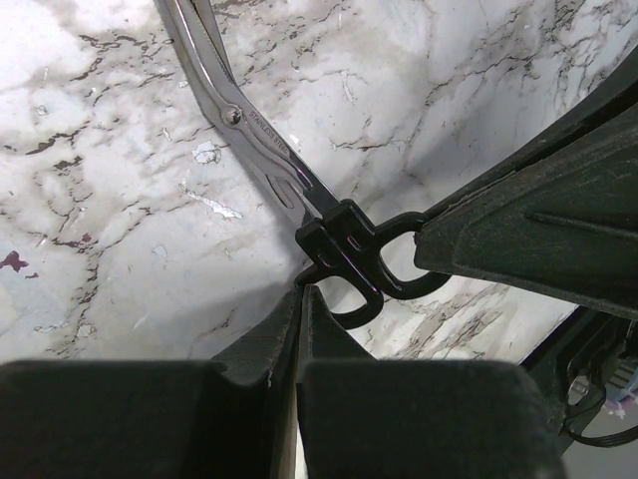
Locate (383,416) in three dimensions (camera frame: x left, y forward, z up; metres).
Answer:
(-0.005, 0.031, -0.014)

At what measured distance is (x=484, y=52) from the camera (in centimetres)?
17.8

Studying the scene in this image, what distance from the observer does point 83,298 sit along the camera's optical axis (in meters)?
0.118

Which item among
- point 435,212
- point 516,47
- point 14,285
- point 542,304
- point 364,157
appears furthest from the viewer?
point 542,304

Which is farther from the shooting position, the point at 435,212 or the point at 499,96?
the point at 499,96

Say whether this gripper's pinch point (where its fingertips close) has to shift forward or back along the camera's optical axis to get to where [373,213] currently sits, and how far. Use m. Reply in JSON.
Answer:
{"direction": "forward", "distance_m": 0.019}

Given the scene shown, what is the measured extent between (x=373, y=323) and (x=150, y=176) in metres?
0.117

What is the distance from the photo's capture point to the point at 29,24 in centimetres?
9.6

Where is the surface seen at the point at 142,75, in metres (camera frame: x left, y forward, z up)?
(0.052, 0.111, 0.048)

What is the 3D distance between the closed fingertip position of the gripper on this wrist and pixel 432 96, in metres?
0.101

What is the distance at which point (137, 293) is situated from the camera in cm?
12.6

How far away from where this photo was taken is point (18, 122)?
0.100m

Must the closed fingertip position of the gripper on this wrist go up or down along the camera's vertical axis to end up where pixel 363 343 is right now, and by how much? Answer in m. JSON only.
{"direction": "down", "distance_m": 0.028}

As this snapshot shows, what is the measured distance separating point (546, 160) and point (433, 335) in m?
0.125

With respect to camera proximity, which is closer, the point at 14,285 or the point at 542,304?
the point at 14,285

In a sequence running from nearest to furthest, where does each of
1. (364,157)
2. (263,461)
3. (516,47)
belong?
(263,461), (364,157), (516,47)

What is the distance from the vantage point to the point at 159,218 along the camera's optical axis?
12.3cm

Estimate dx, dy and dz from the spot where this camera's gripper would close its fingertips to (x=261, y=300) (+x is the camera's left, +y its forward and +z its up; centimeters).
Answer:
(1.7, 0.1, -0.3)

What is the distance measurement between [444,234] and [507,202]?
2.1cm

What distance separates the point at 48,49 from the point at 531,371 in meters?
0.322

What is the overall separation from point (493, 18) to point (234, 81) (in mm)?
129

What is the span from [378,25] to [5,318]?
15.6 centimetres

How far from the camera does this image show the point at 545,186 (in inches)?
4.27

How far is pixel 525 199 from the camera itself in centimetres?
11.1

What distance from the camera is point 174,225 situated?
0.127 m

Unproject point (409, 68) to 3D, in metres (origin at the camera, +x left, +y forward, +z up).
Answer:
(-0.035, 0.159, 0.072)

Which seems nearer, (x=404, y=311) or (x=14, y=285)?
(x=14, y=285)
